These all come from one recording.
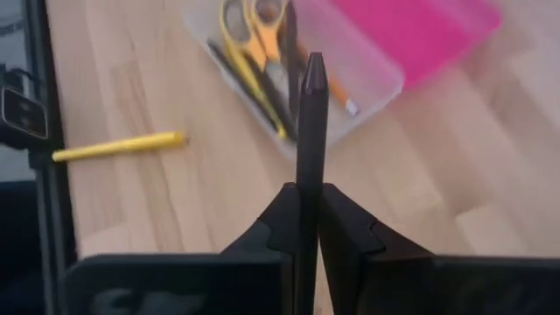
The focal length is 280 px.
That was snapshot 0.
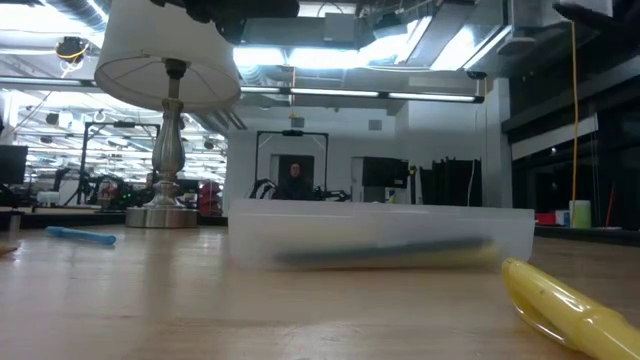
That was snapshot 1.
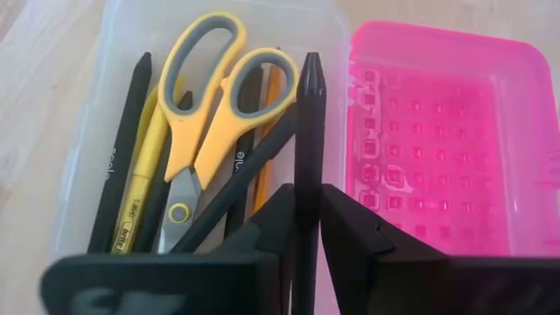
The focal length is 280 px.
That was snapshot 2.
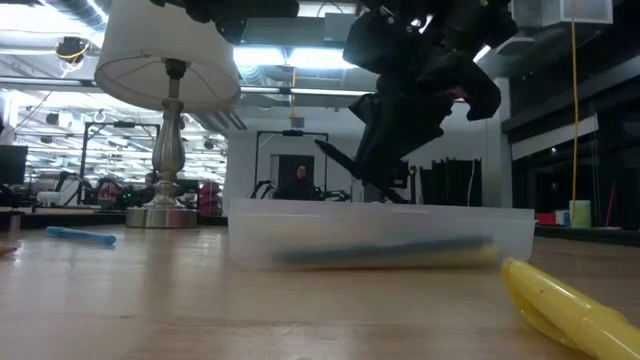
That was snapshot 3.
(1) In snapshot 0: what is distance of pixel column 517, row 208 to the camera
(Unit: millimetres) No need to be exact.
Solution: 246mm.
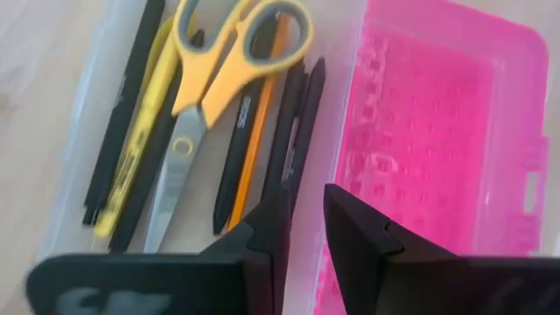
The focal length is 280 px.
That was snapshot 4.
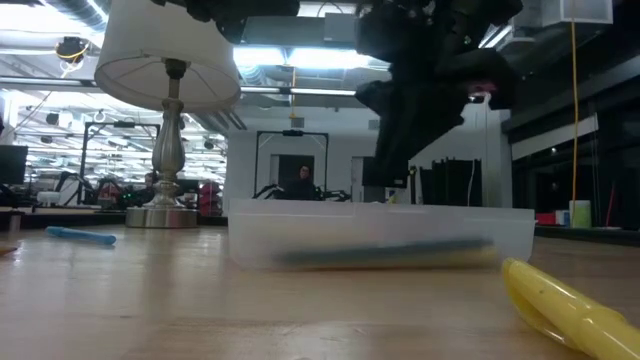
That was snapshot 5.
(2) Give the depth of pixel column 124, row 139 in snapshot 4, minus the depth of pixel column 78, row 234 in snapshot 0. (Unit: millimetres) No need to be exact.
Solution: -108mm.
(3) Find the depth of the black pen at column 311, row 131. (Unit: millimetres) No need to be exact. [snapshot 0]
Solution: 96mm.
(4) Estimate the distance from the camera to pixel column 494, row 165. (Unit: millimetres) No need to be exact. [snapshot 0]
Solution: 260mm.
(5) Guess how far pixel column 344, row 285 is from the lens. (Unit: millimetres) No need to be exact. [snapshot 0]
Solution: 72mm.
